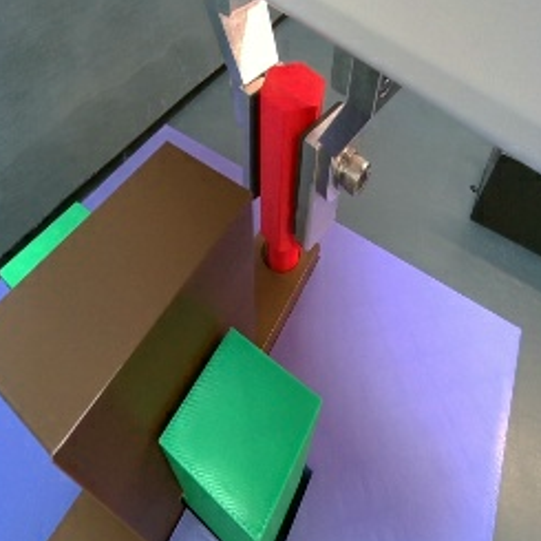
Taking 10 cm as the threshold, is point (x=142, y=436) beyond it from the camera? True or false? False
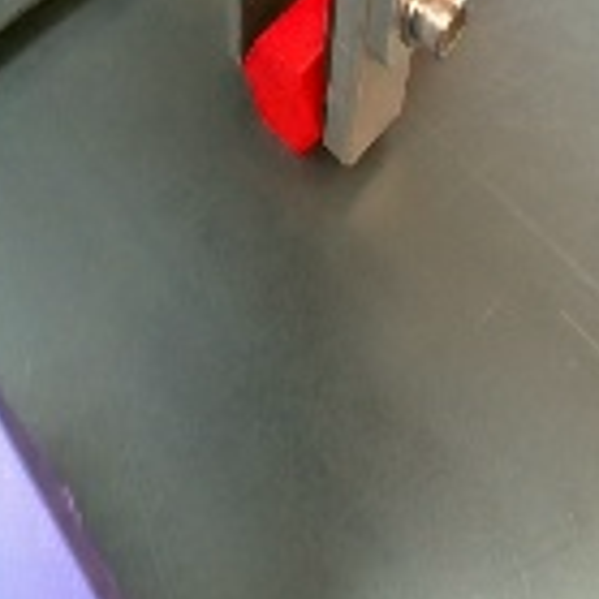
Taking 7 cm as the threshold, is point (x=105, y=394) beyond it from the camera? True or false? True
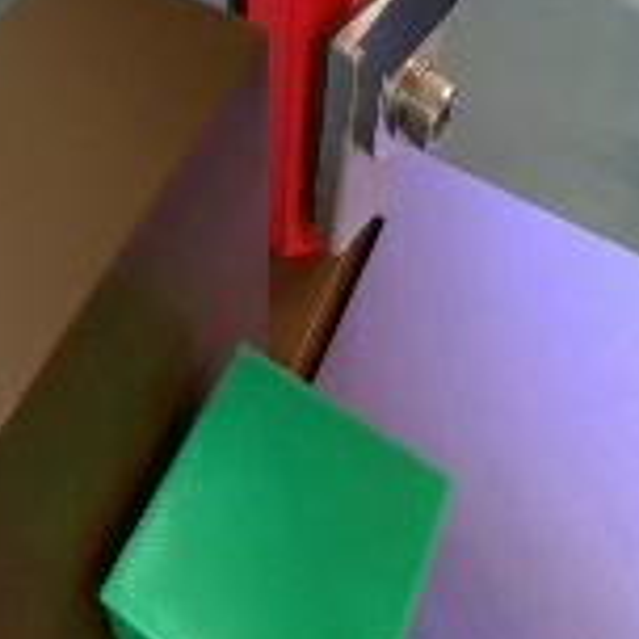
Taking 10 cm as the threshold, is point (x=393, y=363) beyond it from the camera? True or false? True
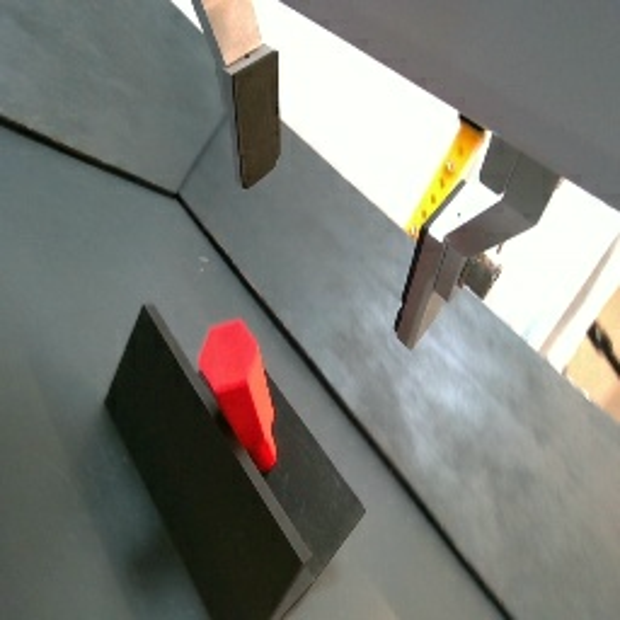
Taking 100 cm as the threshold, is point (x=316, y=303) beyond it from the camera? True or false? False
